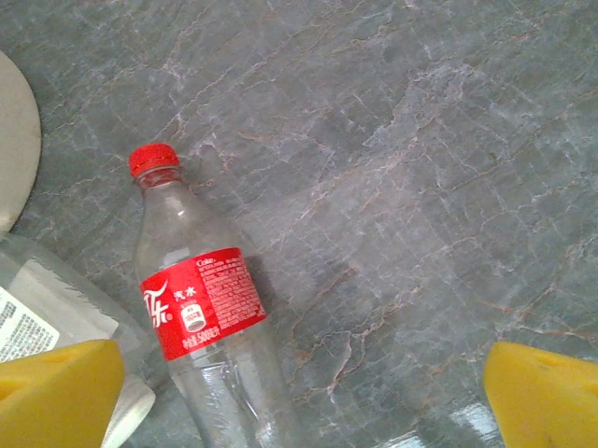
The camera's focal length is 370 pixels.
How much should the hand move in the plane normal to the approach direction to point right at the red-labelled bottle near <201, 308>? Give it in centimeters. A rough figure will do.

5 cm left, 5 cm down

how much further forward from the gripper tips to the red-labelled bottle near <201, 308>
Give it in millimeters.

about 81 mm

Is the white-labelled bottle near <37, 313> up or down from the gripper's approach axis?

down

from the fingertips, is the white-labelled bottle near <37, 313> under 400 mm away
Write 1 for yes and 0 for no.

1

